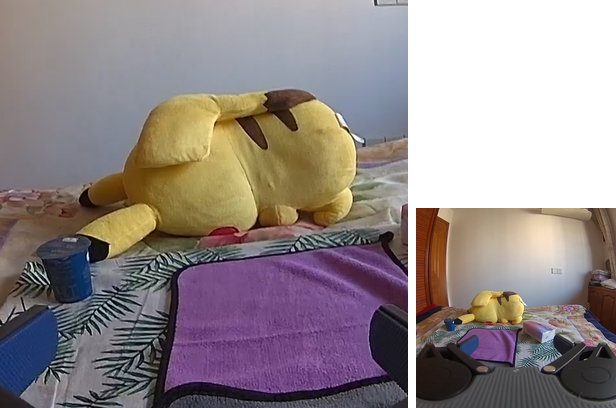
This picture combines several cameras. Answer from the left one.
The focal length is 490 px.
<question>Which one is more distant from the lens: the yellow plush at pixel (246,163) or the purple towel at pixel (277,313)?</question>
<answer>The yellow plush is farther.</answer>
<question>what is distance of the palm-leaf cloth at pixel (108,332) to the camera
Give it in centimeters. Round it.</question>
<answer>The depth is 48 centimeters.</answer>
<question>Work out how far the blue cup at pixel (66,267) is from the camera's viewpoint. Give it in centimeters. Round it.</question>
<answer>Estimated at 53 centimeters.</answer>
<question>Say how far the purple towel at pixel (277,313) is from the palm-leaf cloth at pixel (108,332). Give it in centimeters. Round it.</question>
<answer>Approximately 18 centimeters.</answer>
